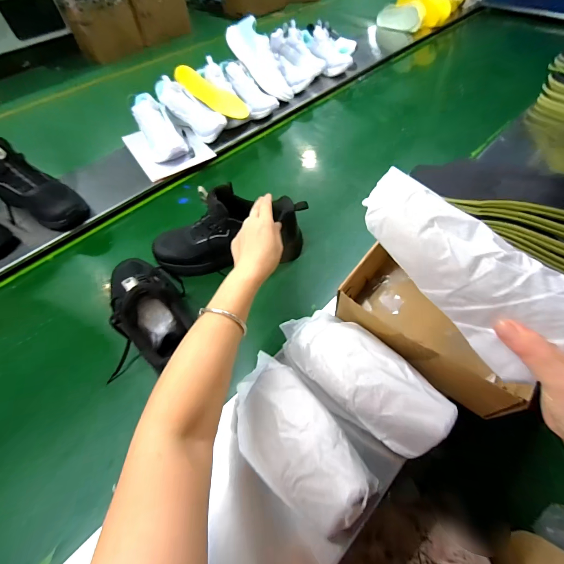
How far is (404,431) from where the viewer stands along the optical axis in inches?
13.68

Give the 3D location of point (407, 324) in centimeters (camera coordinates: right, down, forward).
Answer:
(21.7, 7.3, 50.3)

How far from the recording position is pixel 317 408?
38.0cm

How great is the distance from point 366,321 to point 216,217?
12.52 inches

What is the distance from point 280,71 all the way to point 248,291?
0.86 m

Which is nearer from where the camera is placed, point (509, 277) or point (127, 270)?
point (509, 277)

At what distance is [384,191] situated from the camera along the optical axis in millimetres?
286

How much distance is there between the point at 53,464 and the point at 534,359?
637mm

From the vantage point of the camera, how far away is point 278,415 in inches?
14.67

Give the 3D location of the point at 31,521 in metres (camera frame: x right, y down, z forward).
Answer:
(-0.350, 0.335, 0.409)

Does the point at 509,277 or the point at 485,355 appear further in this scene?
the point at 485,355

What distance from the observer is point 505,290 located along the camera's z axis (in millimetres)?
236

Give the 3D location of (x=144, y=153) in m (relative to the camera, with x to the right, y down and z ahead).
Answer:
(-0.371, -0.346, 0.789)

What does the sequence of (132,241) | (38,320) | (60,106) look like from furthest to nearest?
(60,106) > (132,241) > (38,320)

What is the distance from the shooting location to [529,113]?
36.13 inches

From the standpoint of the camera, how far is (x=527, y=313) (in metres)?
0.23

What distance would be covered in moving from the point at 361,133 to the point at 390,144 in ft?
0.32

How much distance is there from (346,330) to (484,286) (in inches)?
8.55

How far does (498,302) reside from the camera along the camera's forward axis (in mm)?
241

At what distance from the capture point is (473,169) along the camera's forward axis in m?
0.54

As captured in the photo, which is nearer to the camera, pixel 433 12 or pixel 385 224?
pixel 385 224

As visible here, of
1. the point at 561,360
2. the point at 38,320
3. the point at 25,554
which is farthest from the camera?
the point at 38,320

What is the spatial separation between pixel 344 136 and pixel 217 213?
0.58 meters
